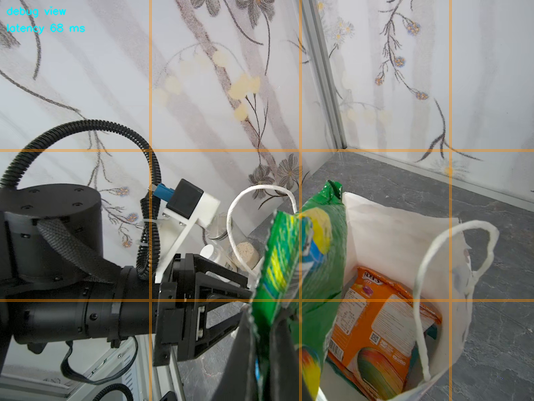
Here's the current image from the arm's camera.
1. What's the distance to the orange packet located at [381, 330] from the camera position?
Somewhere near 33.6 cm.
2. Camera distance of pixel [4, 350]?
Looks like 16.9 cm.
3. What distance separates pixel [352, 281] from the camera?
That's 41.8 cm.
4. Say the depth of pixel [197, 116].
It's 51.1 cm away.
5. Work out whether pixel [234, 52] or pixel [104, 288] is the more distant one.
I think pixel [234, 52].
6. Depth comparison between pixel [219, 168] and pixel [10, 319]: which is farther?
Probably pixel [219, 168].
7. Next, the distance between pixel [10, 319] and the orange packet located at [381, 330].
40.6 cm or so.
